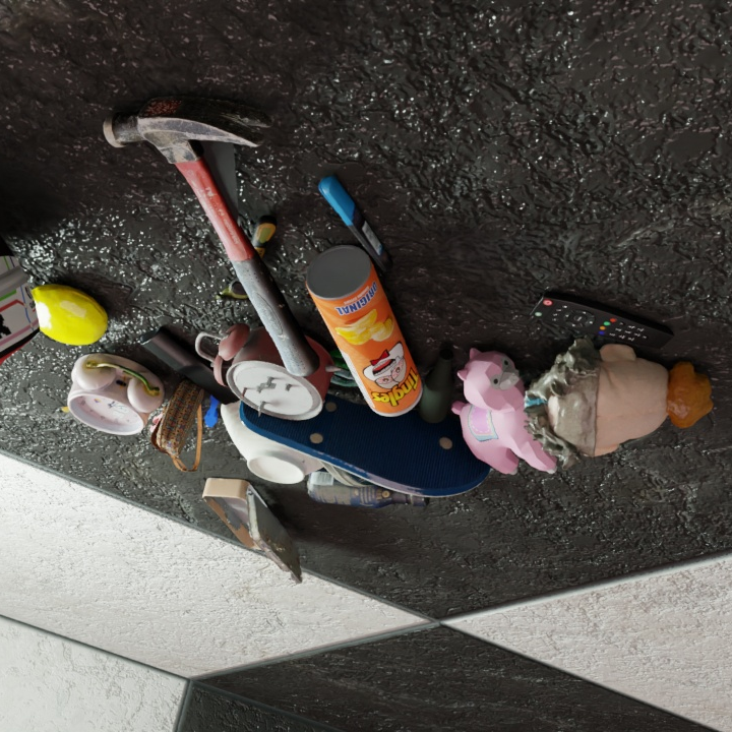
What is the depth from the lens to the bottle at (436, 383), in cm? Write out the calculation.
Opposite edges: (449, 343), (431, 423)
Physical size parallel to the image plane ≈ 8.7 cm
Size in pixels = √((449 − 431)² + (423 − 343)²) = 82 px
Focal length ≈ 930 px
Depth = focal length × physical size ÷ size in pixels = 930 × 8.7 ÷ 82 = 98.7 cm
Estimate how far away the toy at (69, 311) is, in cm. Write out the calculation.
Opposite edges: (36, 314), (107, 314)
Physical size parallel to the image plane ≈ 8.0 cm
Size in pixels = 107 − 36 = 71 px
Depth = focal length × physical size ÷ size in pixels = 930 × 8.0 ÷ 71 = 104.8 cm
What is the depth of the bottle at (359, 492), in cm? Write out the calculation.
Opposite edges: (309, 474), (422, 506)
Physical size parallel to the image plane ≈ 15.6 cm
Size in pixels = √((422 − 309)² + (506 − 474)²) = 117 px
Depth = focal length × physical size ÷ size in pixels = 930 × 15.6 ÷ 117 = 124.0 cm
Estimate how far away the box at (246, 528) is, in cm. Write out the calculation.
Opposite edges: (211, 478), (301, 582)
Physical size parallel to the image plane ≈ 21.5 cm
Size in pixels = √((301 − 211)² + (582 − 478)²) = 138 px
Depth = focal length × physical size ÷ size in pixels = 930 × 21.5 ÷ 138 = 144.9 cm
